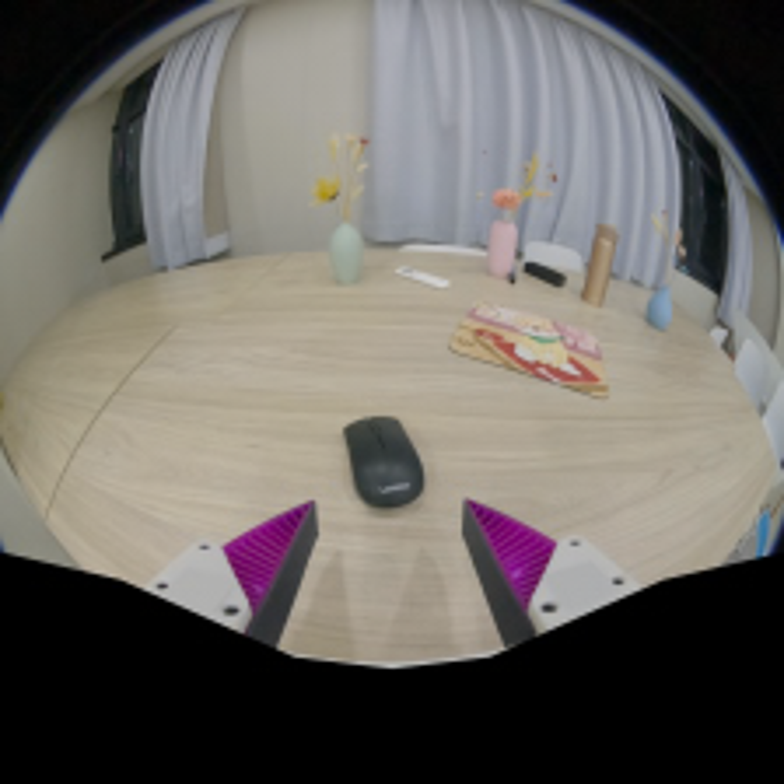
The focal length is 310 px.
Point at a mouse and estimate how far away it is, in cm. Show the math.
Pixel: (386, 463)
Opposite edges: (355, 468), (416, 455)
Size in pixels = √((416 − 355)² + (468 − 455)²) = 62 px
True size ≈ 5.3 cm
Depth = focal length × true size ÷ size in pixels = 310 × 5.3 ÷ 62 = 26.5 cm
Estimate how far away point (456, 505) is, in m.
0.251
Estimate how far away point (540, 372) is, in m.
0.398
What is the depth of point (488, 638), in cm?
15.6
